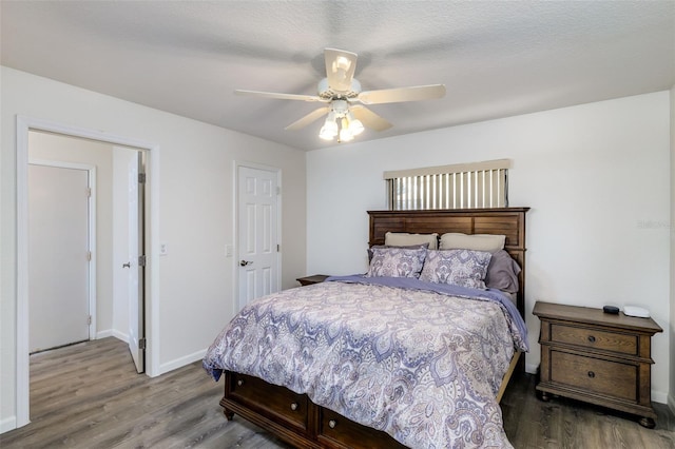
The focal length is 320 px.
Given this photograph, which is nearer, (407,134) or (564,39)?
(564,39)

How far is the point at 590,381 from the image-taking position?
8.02 ft

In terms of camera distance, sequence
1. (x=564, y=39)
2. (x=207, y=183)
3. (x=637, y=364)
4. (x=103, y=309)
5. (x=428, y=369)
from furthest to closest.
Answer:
(x=103, y=309) > (x=207, y=183) > (x=637, y=364) > (x=564, y=39) > (x=428, y=369)

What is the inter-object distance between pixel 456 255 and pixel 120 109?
320 centimetres

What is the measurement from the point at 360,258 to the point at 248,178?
1728 mm

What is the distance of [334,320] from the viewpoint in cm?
190

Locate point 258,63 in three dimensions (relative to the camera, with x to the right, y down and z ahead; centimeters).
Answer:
(-52, -106, 213)

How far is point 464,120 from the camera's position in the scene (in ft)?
10.9

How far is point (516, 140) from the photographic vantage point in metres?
3.19

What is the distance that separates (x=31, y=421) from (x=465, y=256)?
3.54m

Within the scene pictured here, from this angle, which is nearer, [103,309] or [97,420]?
[97,420]

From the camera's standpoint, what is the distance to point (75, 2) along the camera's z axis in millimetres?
1575

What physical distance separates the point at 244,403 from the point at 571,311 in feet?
8.74

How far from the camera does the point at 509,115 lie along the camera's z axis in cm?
317

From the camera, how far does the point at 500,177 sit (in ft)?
10.7

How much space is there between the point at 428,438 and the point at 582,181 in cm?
266

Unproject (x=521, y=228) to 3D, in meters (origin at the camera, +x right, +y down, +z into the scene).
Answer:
(1.74, 0.03, 3.06)

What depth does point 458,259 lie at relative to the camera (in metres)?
2.85

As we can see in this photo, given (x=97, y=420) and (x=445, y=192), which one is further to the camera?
(x=445, y=192)

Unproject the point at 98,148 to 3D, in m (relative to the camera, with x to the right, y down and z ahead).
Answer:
(-2.99, -0.96, 4.06)

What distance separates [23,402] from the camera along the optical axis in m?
2.28

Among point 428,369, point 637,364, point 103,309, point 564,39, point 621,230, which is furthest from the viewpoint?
point 103,309

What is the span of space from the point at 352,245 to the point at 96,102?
9.87ft
